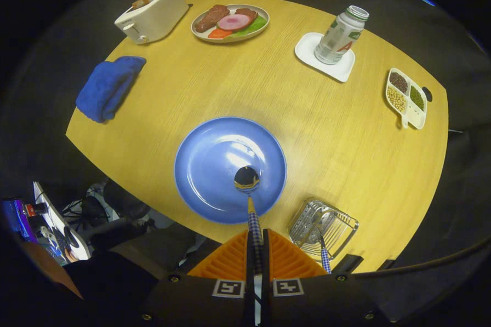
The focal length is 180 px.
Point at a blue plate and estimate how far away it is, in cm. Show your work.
Position in the image: (211, 172)
Endpoints: (173, 170), (286, 170)
Apparent span = 286 - 173 = 113 px
Physical span ~ 20.7 cm
Depth = focal length * physical span / apparent span = 180 * 20.7 / 113 = 33.0 cm
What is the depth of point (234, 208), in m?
0.325
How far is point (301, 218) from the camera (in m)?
0.314
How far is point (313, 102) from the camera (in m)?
0.340
